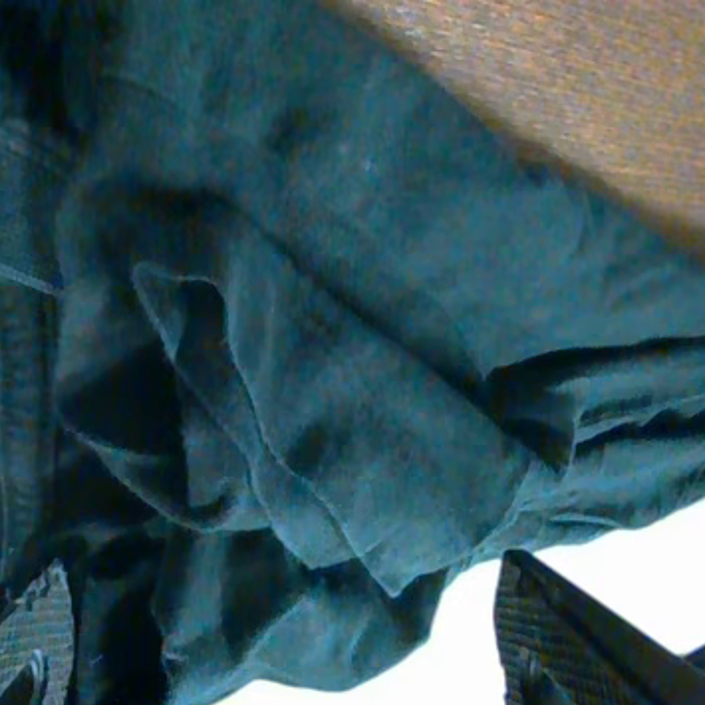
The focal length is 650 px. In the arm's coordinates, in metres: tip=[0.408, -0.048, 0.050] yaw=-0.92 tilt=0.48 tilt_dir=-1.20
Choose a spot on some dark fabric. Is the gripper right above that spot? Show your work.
Dark fabric: pixel (322, 364)
Going straight down, the gripper lands at: (204, 452)
Error right in the picture ≈ 0.029 m
Error up in the picture ≈ 0.007 m
Picture right, in the arm's axes = (cos(yaw), sin(yaw)) = (cos(-0.92), sin(-0.92)) = (0.606, -0.796)
Picture up, in the arm's axes = (-sin(yaw), cos(yaw)) = (0.796, 0.606)
Move = error right × picture right + error up × picture up = 0.029 × (0.606, -0.796) + 0.007 × (0.796, 0.606) = (0.023, -0.019) m
Target = tip + move = (0.408, -0.048) + (0.023, -0.019) = (0.431, -0.067) m
Distance to move = √(0.023² + (-0.019)²) = 0.030 m
Lined up (within 0.02 m)? 0.030 ≥ 0.02, so no
